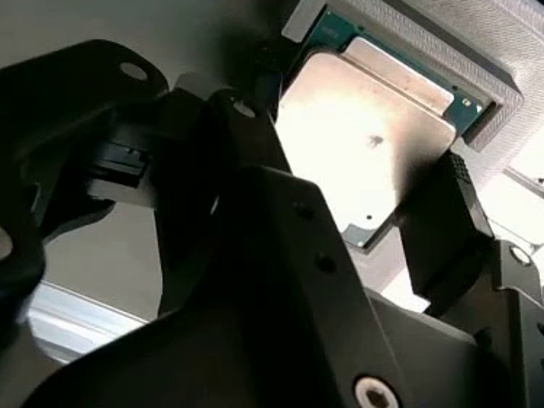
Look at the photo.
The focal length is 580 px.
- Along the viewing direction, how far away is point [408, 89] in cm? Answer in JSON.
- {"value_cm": 13.4}
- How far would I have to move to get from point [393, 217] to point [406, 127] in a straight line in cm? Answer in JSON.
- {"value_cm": 2.9}
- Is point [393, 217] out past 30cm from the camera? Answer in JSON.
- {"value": false}
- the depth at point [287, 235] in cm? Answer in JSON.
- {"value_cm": 8.6}
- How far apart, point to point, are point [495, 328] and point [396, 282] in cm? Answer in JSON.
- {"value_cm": 9.1}
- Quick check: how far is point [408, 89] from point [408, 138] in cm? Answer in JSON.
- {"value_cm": 1.2}
